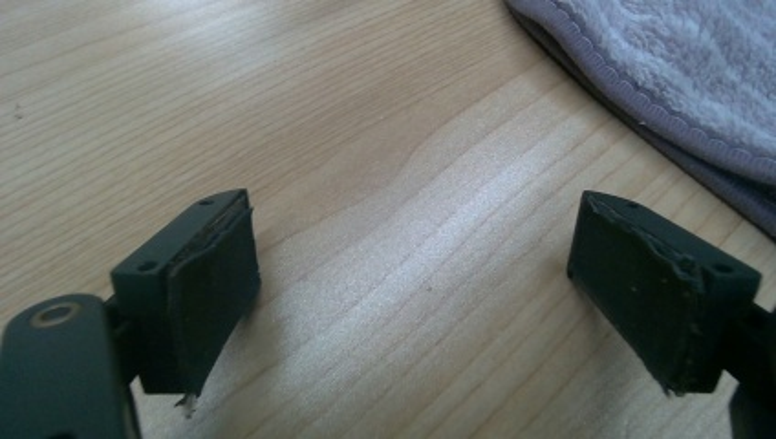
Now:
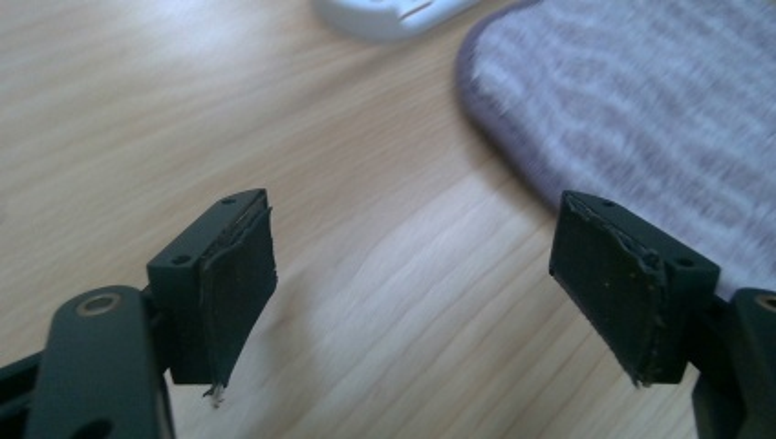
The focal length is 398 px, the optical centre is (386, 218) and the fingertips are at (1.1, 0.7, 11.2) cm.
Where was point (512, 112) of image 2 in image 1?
[567, 3]
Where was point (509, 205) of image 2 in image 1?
[563, 107]
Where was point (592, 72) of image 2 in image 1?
out of view
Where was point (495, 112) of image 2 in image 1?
[548, 4]
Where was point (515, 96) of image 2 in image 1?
out of view
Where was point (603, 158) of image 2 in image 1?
[672, 47]
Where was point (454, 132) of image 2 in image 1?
[501, 34]
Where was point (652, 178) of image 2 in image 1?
[731, 67]
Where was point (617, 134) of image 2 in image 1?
[689, 21]
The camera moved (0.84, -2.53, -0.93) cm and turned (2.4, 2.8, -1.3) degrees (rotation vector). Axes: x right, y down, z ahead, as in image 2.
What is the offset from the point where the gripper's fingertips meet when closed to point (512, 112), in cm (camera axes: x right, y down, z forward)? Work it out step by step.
In image 1: (567, 3)
Lens distortion: small
Without the rotation = (567, 3) rotated by (-2.4, -2.8, 1.3) degrees = (545, 32)
Shift in y = 32 - 112 = -80 px
Pixels from centre = 32 - 218 = -186 px
Depth = (focal length · move down - pixels from centre · move ahead) / shift = (398 · (-2.53) - (-186) · (-0.93)) / (-80) = (-1006.94 - 172.98) / (-80) = -1179.92 / (-80) = 14.7 cm
Right of the camera = (x - centre x) · depth / focal length = (512 - 386) · 14.7 / 398 = 4.7 cm
Down from the camera = (y - centre y) · depth / focal length = (112 - 218) · 14.7 / 398 = -3.9 cm
Offset = (right, down, depth) - fingertips = (4.7, -3.9, 14.7) - (1.1, 0.7, 11.2) = (3.6, -4.6, 3.5) cm
Between the fingers? no
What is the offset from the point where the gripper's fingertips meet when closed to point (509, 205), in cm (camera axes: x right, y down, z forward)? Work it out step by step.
In image 1: (563, 107)
Lens distortion: small
Without the rotation = (563, 107) rotated by (-2.4, -2.8, 1.3) degrees = (541, 130)
Shift in y = 130 - 205 = -75 px
Pixels from centre = 130 - 218 = -88 px
Depth = (focal length · move down - pixels from centre · move ahead) / shift = (398 · (-2.53) - (-88) · (-0.93)) / (-75) = (-1006.94 - 81.84) / (-75) = -1088.78 / (-75) = 14.5 cm
Right of the camera = (x - centre x) · depth / focal length = (509 - 386) · 14.5 / 398 = 4.5 cm
Down from the camera = (y - centre y) · depth / focal length = (205 - 218) · 14.5 / 398 = -0.5 cm
Offset = (right, down, depth) - fingertips = (4.5, -0.5, 14.5) - (1.1, 0.7, 11.2) = (3.4, -1.2, 3.3) cm
Between the fingers? no
